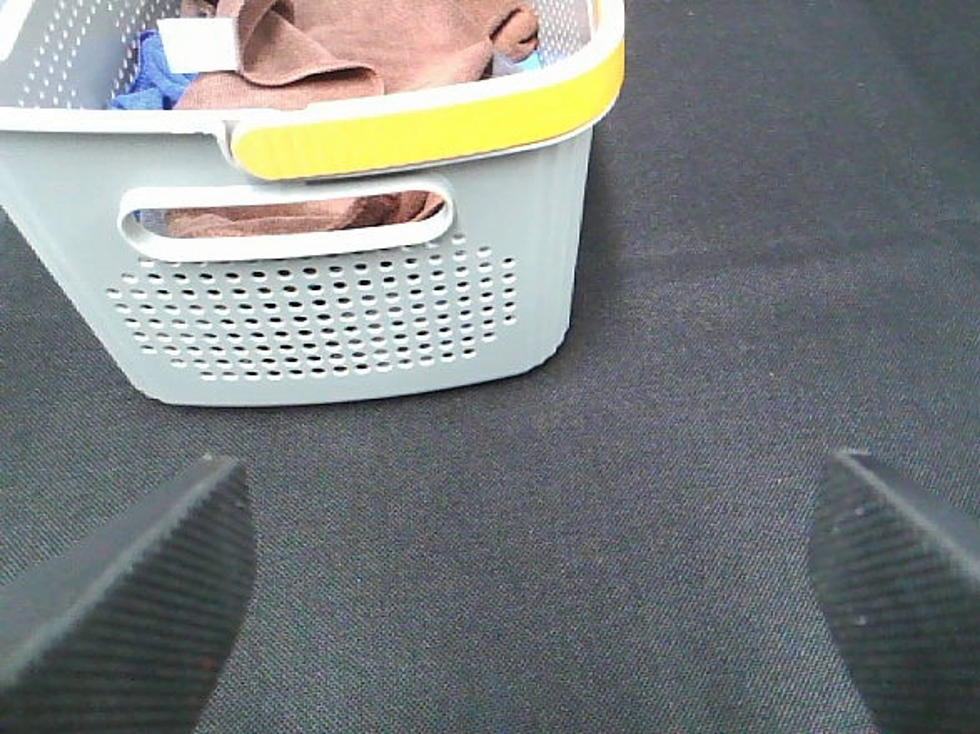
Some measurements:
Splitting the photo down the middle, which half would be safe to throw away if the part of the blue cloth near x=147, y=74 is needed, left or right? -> right
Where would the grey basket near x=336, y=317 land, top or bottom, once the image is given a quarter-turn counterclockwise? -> bottom
